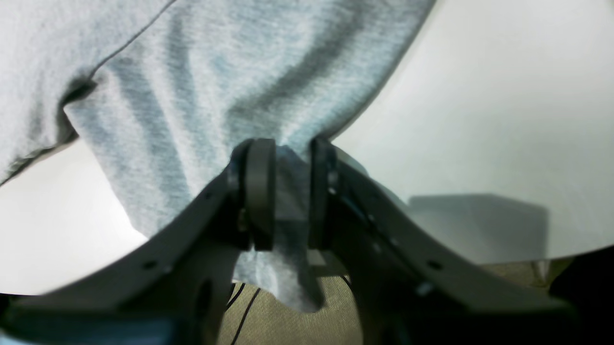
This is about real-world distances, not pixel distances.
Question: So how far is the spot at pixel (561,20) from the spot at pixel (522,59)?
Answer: 16 millimeters

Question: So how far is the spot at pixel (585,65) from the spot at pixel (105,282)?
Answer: 149 millimeters

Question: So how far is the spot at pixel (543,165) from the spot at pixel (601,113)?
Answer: 23 millimeters

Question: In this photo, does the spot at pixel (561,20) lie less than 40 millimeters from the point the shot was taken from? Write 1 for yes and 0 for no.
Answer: 0

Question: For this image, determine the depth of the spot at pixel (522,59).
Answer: 92 millimeters

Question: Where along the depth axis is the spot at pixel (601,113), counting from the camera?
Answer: 86 millimeters

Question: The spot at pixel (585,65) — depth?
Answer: 86 millimeters

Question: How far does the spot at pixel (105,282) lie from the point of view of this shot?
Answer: 51 millimeters

